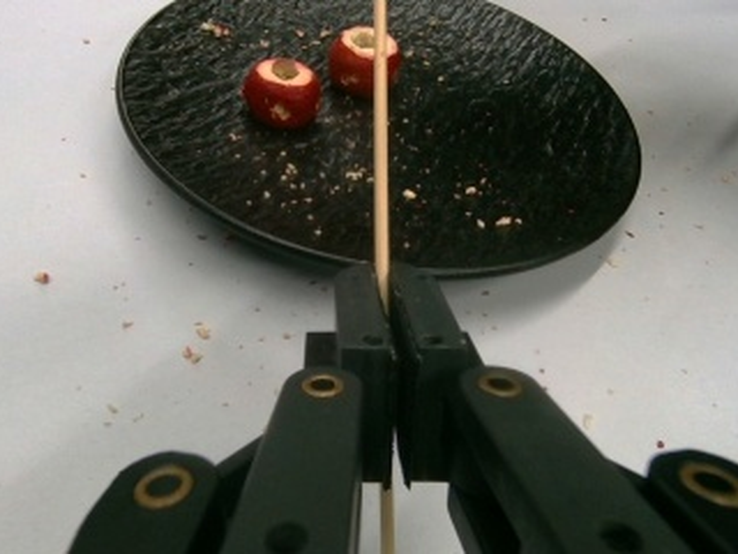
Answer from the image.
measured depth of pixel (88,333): 5.4 in.
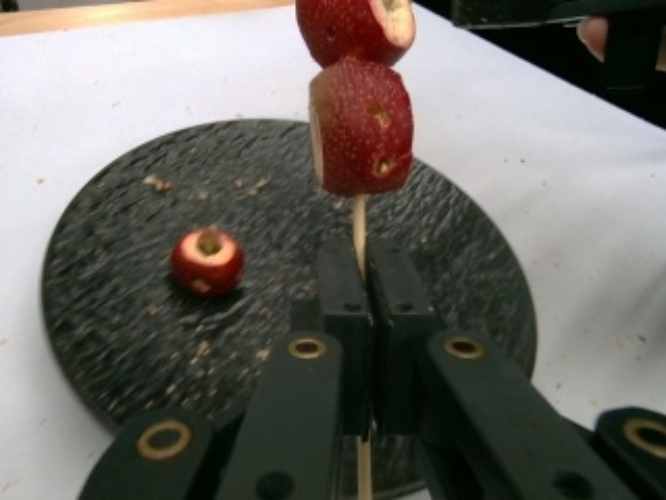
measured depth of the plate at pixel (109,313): 6.4 in.
